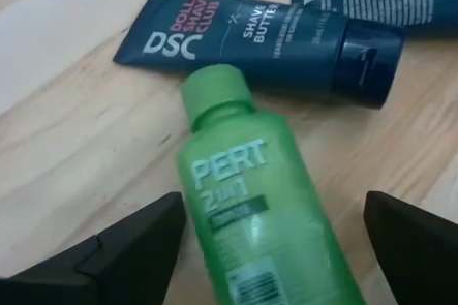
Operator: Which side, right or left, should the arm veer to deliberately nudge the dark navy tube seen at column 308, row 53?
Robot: right
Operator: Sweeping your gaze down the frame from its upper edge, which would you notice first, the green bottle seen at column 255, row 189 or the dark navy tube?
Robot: the dark navy tube
